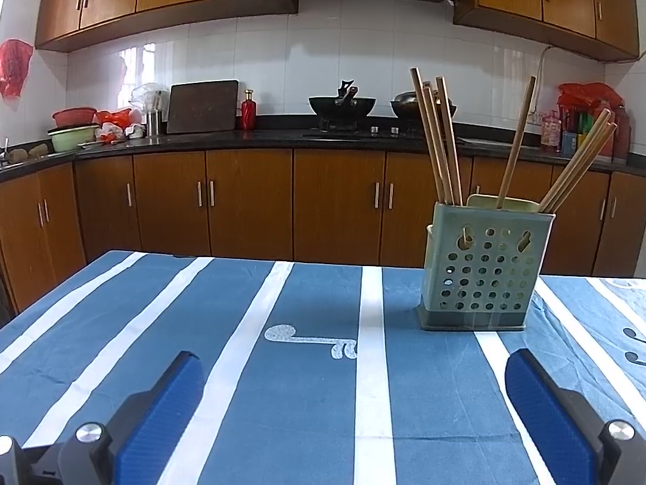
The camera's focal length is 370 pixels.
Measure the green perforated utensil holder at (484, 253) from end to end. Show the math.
Physical size: about 15.7 cm
Endpoints: (477, 330), (494, 196)
Apparent size = sqrt((494 - 477)^2 + (330 - 196)^2) = 135 px
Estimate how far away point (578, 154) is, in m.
0.312
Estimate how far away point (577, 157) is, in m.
0.314
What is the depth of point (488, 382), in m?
0.311
